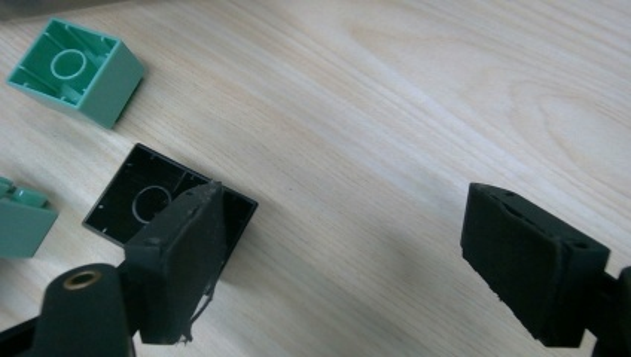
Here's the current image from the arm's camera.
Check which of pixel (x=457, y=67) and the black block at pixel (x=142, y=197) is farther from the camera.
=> Pixel (x=457, y=67).
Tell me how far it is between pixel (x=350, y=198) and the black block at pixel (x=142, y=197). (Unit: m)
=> Approx. 0.077 m.
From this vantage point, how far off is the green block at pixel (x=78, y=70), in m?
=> Approx. 0.131 m.
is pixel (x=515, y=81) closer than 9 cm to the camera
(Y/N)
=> N.
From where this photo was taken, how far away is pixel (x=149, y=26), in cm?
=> Approx. 15.3 cm.
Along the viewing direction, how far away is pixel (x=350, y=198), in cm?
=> Approx. 12.8 cm.
